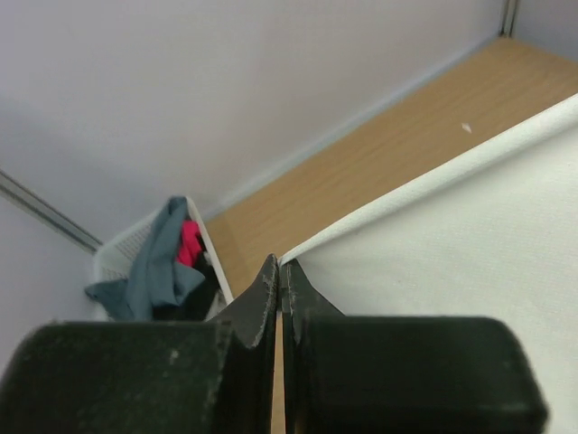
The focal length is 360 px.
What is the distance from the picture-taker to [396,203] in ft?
0.474

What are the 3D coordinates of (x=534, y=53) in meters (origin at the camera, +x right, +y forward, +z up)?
(0.601, 0.862, 0.406)

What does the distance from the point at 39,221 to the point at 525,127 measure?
795 millimetres

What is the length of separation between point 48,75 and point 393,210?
2.100 ft

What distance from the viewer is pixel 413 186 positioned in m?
0.142

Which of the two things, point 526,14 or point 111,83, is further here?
point 526,14

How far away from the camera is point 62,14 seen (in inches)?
20.56

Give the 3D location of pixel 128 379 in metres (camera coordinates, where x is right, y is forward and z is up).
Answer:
(-0.014, 0.030, -0.014)

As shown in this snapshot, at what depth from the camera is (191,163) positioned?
2.602 ft

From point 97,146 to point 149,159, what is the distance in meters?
0.100

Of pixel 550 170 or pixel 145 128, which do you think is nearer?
pixel 550 170

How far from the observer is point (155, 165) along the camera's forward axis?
2.487 feet

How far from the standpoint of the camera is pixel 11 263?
0.558 meters

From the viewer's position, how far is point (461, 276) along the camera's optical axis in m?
0.165

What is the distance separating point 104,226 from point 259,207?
0.355 meters

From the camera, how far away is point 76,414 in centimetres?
2.9

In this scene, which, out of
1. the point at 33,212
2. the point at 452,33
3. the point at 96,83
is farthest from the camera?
the point at 452,33

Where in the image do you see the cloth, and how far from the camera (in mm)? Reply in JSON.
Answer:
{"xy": [452, 226], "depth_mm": 155}
